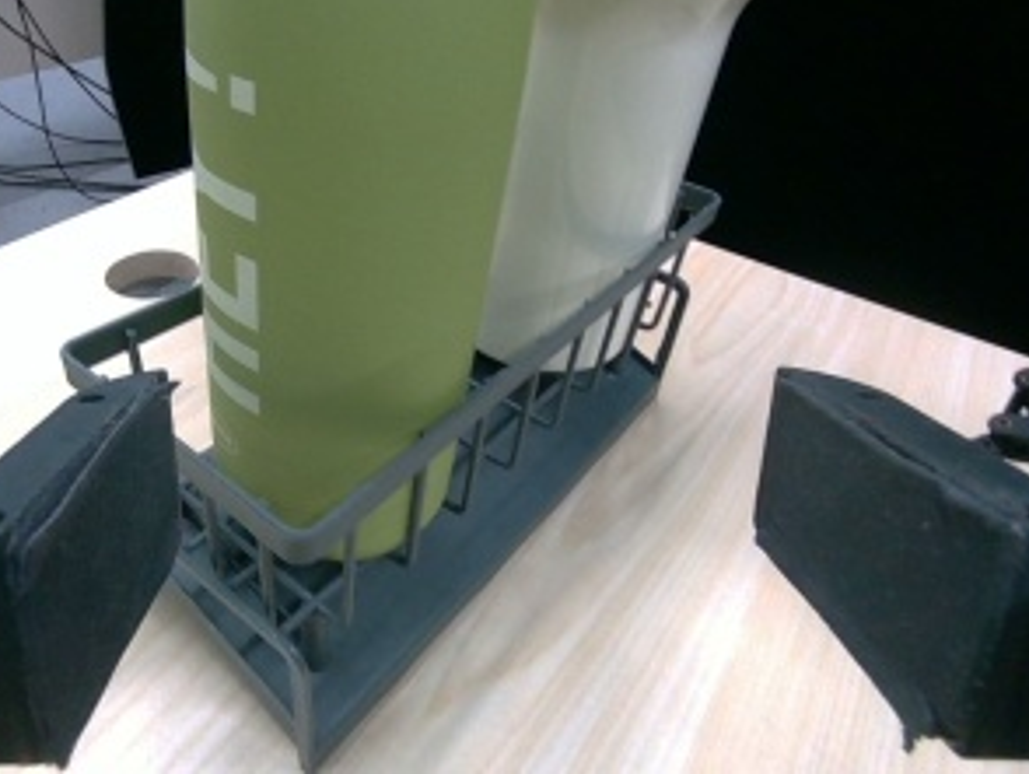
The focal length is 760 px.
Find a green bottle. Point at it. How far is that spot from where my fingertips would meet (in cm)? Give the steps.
Where the fingertips would meet: pixel (474, 404), depth ≈ 11.4 cm
Green bottle: pixel (362, 29), depth ≈ 12.7 cm
Ahead = object depth − fingertip depth = 12.7 − 11.4 = 1.3 cm
Right of the fingertips ≈ -1.8 cm
Down from the fingertips ≈ -6.2 cm
Straight-line distance = √(ahead² + right² + down²) = √(1.3² + (-1.8)² + (-6.2)²) = 6.6 cm
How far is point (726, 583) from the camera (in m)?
0.279
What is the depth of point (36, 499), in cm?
6.8
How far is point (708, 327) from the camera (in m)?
0.411
